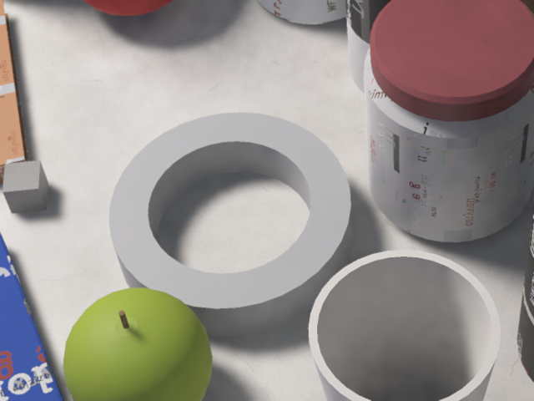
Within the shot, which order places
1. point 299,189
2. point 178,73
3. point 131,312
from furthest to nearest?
point 178,73
point 299,189
point 131,312

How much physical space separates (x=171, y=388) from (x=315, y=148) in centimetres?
15.0

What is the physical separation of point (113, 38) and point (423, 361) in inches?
11.07

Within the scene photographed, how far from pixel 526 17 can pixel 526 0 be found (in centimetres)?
10.5

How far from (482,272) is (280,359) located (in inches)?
4.00

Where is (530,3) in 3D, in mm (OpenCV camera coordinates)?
(132, -98, 645)

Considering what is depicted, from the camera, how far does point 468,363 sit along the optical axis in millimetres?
491

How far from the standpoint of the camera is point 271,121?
0.626m

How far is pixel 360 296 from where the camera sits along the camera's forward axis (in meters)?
0.483

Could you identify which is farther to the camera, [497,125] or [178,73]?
[178,73]

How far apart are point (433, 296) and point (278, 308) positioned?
10.6 centimetres

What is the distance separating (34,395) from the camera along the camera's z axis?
1.831ft

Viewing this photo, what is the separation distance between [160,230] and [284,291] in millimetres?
86

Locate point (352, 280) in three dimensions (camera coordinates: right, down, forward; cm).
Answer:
(3.1, 2.9, 47.4)

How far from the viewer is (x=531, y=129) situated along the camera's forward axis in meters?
0.556

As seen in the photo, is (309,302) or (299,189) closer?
(309,302)

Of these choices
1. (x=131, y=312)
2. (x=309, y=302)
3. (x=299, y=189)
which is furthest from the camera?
(x=299, y=189)

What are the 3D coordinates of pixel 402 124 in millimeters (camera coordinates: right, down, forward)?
(57, -32, 542)

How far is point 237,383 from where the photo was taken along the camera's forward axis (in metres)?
0.569

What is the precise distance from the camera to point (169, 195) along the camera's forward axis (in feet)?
2.057

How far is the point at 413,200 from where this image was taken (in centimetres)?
57.9

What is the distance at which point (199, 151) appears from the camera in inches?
24.47
